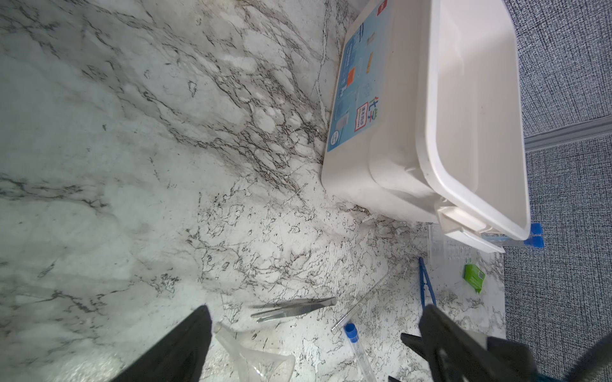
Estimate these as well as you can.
| nearest fingertip candidate the metal tweezers at (302, 308) vs the blue tweezers at (421, 264) | The metal tweezers |
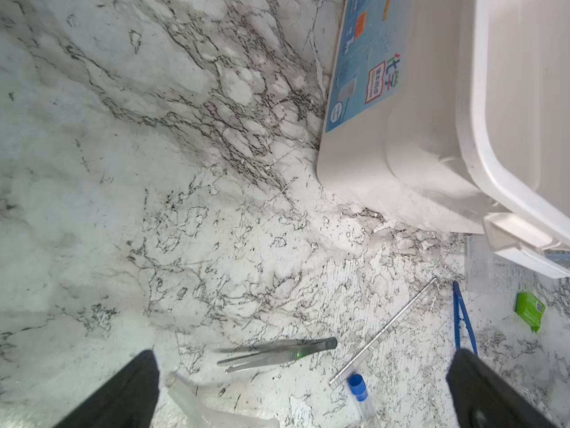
| nearest fingertip candidate the metal tweezers at (285, 354) vs the blue tweezers at (457, 293) | The metal tweezers |
